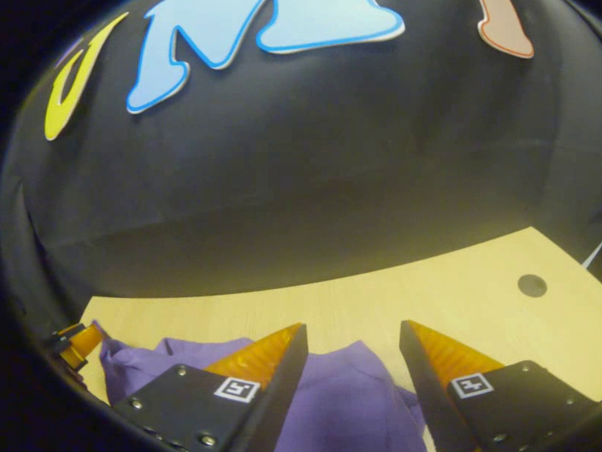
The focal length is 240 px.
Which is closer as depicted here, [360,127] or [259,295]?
[360,127]

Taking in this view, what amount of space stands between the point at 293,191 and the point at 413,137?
15.9 centimetres

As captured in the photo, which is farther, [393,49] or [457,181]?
[457,181]

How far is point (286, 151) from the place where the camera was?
0.25 m

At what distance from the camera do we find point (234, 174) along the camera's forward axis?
0.27 m

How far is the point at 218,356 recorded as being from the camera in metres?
0.26

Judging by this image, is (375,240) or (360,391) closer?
(360,391)

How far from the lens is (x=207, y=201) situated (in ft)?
0.94

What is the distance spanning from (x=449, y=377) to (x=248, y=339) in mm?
276

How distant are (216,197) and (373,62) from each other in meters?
0.25

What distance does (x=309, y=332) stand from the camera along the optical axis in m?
0.28

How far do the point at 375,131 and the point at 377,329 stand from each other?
26.7 centimetres

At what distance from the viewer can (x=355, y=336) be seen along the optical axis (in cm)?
26.0

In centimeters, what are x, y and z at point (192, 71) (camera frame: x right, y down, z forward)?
(-14.1, -19.7, 19.9)

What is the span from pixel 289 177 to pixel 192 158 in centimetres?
12.5

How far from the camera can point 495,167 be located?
251mm

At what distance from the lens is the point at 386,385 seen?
182mm

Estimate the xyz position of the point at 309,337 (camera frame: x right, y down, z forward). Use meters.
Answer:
(0.005, 0.161, 0.276)

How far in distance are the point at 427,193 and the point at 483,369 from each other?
26.5 centimetres

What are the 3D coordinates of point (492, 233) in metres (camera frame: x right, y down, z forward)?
(0.334, 0.017, 0.320)

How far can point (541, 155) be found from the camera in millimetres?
229
